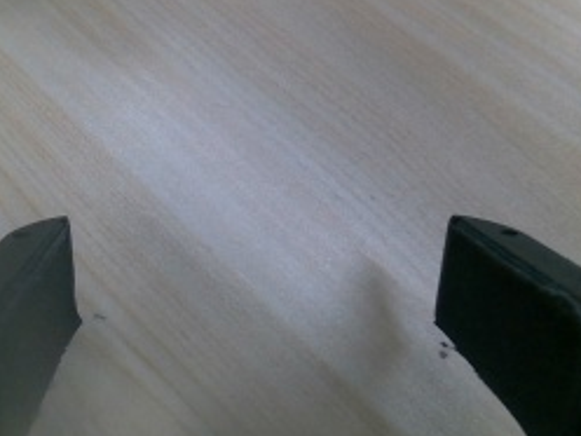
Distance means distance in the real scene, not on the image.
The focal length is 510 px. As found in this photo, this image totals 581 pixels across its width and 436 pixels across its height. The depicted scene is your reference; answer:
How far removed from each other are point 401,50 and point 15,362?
120 millimetres

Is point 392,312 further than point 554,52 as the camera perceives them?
No

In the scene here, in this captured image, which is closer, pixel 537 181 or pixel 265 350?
pixel 265 350

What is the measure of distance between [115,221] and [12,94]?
4.4 cm

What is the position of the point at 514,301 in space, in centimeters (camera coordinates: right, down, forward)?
(3.2, 1.2, 8.1)

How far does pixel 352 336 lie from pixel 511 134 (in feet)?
0.219

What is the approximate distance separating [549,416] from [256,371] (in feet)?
0.191

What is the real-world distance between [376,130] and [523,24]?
0.174 ft

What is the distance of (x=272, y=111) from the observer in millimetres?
131

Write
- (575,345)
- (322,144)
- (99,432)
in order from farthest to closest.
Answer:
(322,144) → (99,432) → (575,345)

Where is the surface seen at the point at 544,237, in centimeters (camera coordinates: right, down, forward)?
(6.0, 0.5, 13.3)

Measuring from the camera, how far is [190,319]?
0.115 meters

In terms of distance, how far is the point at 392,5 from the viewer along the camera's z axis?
0.474 ft

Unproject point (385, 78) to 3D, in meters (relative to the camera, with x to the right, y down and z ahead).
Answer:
(0.024, -0.036, 0.138)

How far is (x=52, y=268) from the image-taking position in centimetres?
7.8

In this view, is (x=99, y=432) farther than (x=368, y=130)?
No

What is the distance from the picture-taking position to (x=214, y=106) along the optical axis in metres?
0.129

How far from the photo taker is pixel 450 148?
136 millimetres

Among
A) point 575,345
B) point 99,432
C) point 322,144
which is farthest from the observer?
point 322,144

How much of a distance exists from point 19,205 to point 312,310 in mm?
75

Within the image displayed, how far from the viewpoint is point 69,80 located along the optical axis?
0.125m

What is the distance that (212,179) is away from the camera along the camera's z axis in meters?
0.124

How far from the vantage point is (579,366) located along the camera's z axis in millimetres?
70
